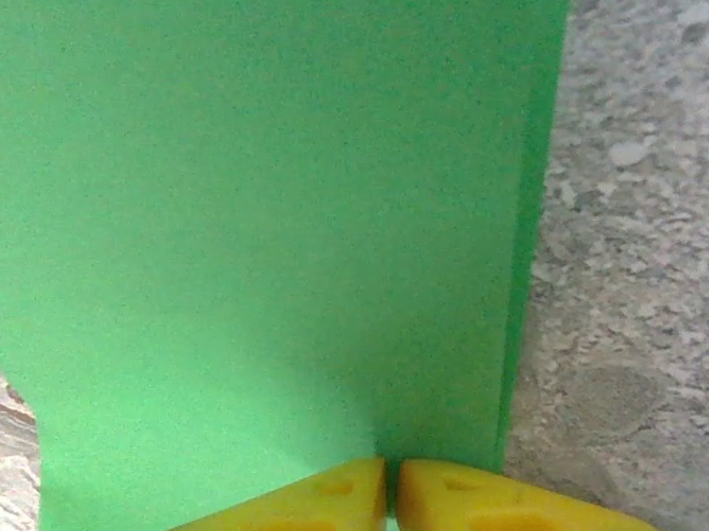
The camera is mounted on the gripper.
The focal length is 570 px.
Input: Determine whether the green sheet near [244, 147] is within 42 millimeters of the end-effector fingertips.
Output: No
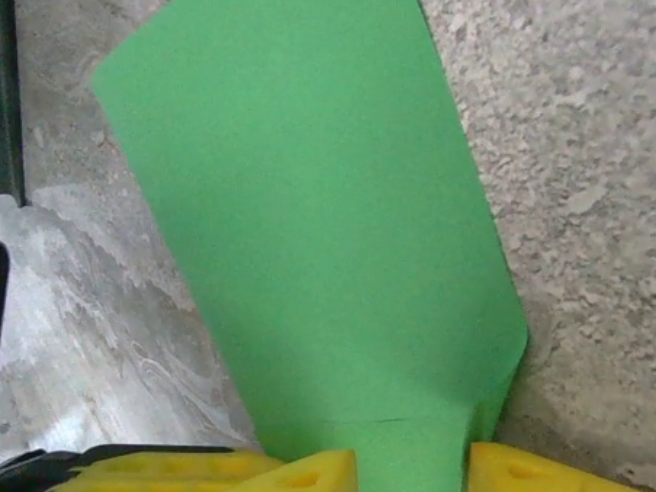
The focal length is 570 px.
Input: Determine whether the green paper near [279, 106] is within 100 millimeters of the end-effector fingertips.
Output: Yes
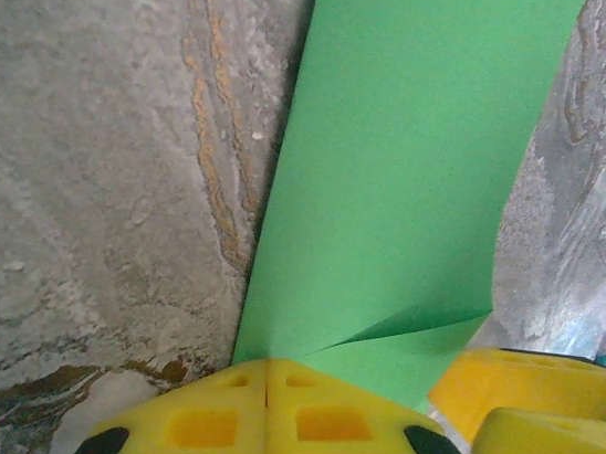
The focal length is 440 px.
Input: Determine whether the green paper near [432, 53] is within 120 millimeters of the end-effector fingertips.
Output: Yes
